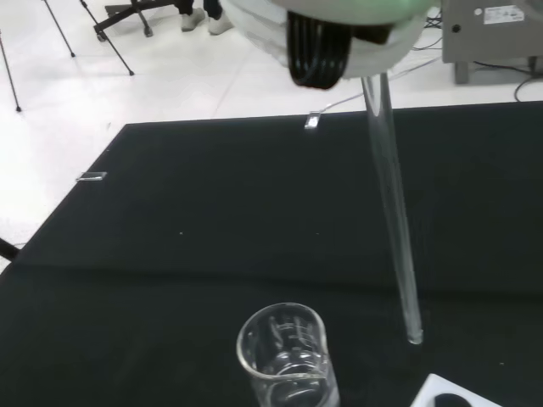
What's the depth of pixel x=451, y=337 in this frame?
Answer: 0.47 m
depth from camera for pixel x=34, y=298
Answer: 0.63 m
Is pixel x=165, y=57 or is pixel x=82, y=33 the farther one from the camera?
Answer: pixel x=82, y=33
Pixel x=109, y=77 is how far from the camera?
Answer: 3.06 m
